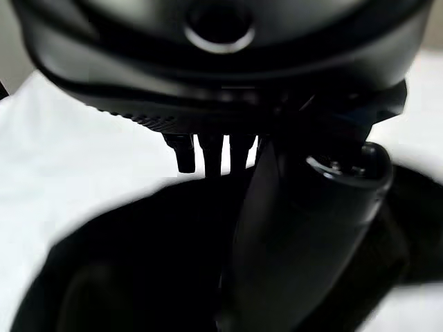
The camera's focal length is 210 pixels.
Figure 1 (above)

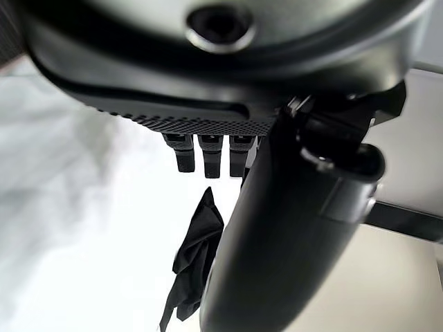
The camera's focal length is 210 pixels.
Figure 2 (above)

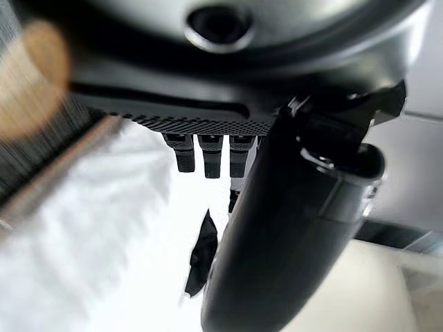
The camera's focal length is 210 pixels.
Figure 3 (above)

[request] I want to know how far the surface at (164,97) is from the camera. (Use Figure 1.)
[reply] 57mm
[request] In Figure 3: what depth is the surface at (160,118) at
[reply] 73mm
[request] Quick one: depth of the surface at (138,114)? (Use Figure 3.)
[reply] 69mm
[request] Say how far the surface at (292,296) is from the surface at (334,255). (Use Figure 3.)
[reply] 18mm
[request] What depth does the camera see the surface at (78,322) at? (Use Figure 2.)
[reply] 210mm
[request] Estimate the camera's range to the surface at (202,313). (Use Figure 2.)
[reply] 88mm
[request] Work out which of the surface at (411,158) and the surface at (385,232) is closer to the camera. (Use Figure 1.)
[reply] the surface at (385,232)
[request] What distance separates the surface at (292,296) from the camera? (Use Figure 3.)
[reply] 61mm
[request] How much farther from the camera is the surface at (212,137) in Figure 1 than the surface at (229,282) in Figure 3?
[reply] 39mm
